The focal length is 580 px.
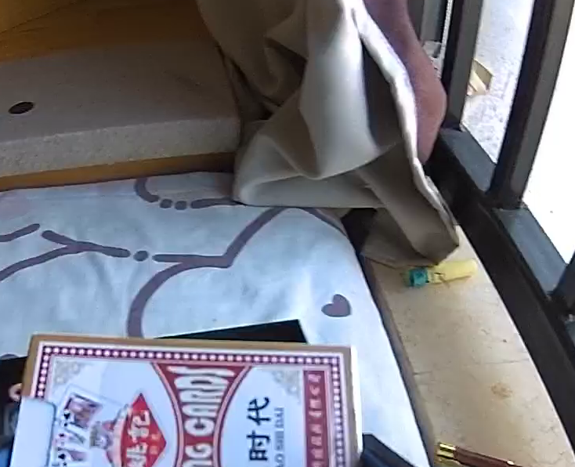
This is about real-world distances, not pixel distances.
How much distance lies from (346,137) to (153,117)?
0.19 meters

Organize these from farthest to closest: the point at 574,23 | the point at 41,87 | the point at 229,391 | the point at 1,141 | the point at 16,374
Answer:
the point at 41,87
the point at 1,141
the point at 574,23
the point at 16,374
the point at 229,391

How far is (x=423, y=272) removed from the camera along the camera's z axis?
1.834 ft

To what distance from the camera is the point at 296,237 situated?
0.53 metres

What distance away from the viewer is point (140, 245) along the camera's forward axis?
0.50 metres

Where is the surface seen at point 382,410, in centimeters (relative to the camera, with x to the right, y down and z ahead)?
(7.0, 12.4, 39.9)

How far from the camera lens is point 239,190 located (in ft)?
1.80

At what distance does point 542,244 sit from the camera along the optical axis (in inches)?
17.83

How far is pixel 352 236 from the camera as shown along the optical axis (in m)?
0.60

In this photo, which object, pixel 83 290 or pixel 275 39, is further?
pixel 275 39

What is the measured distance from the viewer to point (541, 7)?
381 mm

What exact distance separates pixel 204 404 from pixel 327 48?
0.37 m

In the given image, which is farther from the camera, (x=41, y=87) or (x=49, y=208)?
(x=41, y=87)

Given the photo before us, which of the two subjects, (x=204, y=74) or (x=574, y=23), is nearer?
(x=574, y=23)

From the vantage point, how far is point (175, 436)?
0.12 m

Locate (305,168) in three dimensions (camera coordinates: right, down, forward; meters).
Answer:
(0.017, -0.059, 0.527)

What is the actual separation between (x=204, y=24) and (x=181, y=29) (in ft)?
0.11

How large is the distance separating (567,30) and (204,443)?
15.89 inches

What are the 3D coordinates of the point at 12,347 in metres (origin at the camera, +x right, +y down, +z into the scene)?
(-0.206, 0.084, 0.397)

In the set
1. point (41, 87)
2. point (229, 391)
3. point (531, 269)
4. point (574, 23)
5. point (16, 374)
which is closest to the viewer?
point (229, 391)

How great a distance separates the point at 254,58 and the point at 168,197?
0.637 ft

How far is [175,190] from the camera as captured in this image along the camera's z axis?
56.4 centimetres

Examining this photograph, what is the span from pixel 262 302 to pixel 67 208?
8.61 inches
